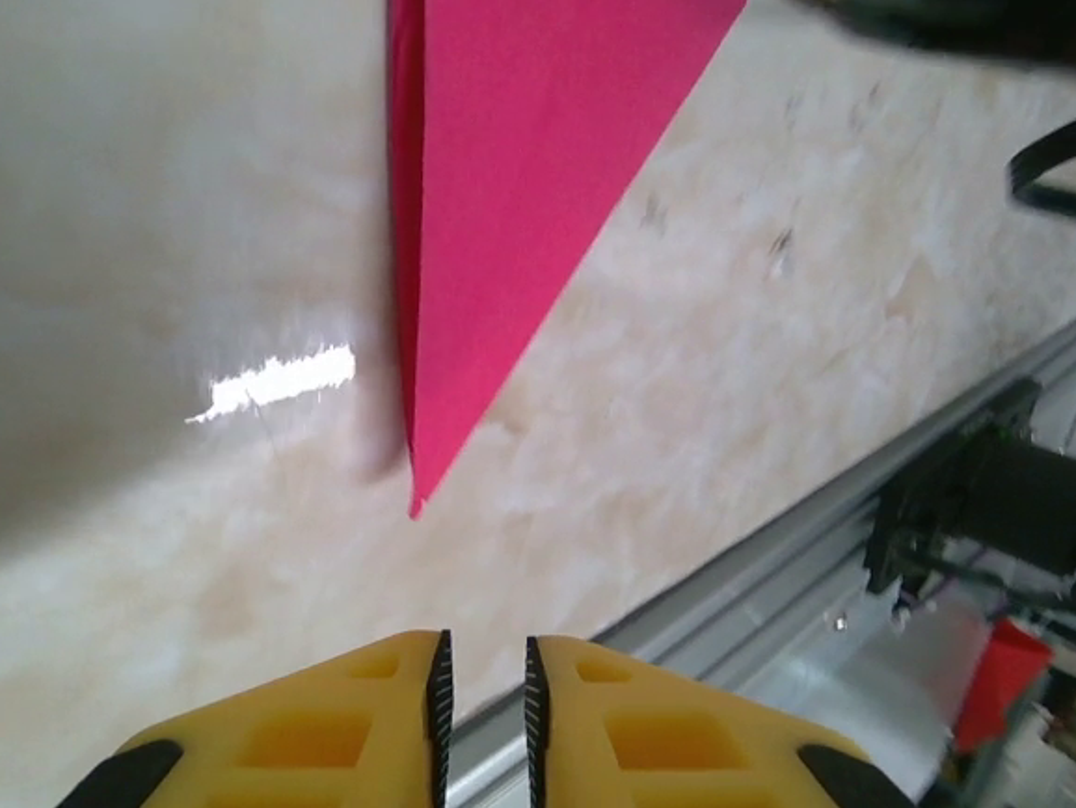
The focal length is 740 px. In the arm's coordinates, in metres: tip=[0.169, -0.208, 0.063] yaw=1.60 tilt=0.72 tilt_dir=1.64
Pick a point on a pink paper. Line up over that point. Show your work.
Pink paper: pixel (544, 64)
Going straight down, the gripper lands at: (294, 500)
Error right in the image ≈ 0.055 m
Error up in the image ≈ 0.070 m
Image right, in the arm's axes = (cos(yaw), sin(yaw)) = (cos(1.60), sin(1.60)) = (-0.029, 1.000)
Image up, in the arm's axes = (-sin(yaw), cos(yaw)) = (-1.000, -0.029)
Move = error right × image right + error up × image up = 0.055 × (-0.029, 1.000) + 0.070 × (-1.000, -0.029) = (-0.072, 0.053) m
Target = tip + move = (0.169, -0.208) + (-0.072, 0.053) = (0.097, -0.155) m
Length of the move = √((-0.072)² + 0.053²) = 0.089 m
Lined up already (within 0.02 m)? 0.089 ≥ 0.02, so no
